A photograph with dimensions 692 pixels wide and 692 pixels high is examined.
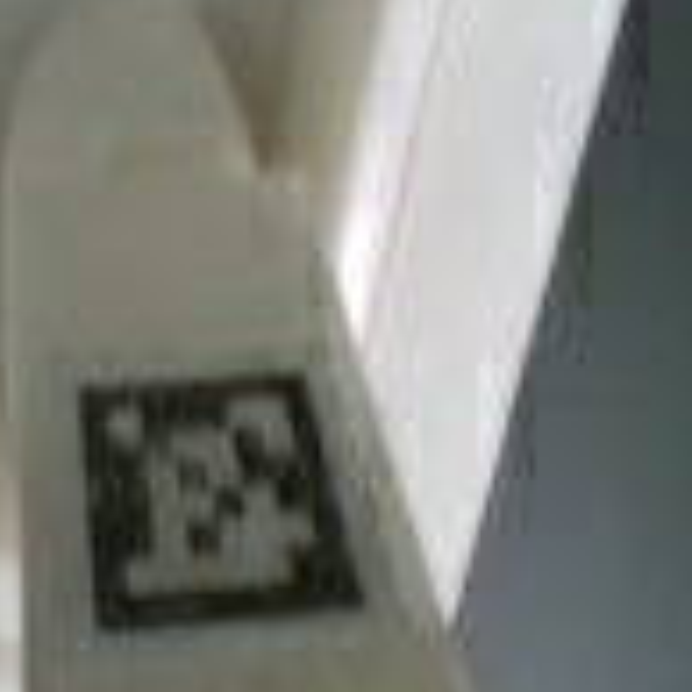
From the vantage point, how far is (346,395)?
98 mm

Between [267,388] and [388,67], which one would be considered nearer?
[267,388]

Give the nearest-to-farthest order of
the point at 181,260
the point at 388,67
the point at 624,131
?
the point at 181,260, the point at 388,67, the point at 624,131

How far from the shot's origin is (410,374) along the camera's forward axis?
0.139 metres

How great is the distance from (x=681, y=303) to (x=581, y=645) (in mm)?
37

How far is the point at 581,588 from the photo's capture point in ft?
0.638

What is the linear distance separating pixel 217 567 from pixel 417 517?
0.211ft

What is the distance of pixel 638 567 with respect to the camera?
0.197 m

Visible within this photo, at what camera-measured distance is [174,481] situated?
3.47 inches

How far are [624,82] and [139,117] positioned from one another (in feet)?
0.254

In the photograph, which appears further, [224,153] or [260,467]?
[224,153]

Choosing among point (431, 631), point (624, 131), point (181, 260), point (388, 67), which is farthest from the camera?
point (624, 131)

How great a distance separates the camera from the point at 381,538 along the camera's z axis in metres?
0.087

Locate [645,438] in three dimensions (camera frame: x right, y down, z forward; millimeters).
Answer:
(48, 9, 191)

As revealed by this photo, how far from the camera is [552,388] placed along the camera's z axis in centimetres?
18.3

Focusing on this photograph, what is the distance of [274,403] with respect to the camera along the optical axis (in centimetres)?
9.6

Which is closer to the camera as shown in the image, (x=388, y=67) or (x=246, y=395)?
(x=246, y=395)

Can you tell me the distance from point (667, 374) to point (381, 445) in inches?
4.18

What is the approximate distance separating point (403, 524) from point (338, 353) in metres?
0.015

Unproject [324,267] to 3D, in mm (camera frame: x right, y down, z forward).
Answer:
(-2, -4, 109)

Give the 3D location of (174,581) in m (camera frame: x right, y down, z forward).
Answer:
(-0.013, 0.010, 0.082)

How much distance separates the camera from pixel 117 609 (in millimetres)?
79
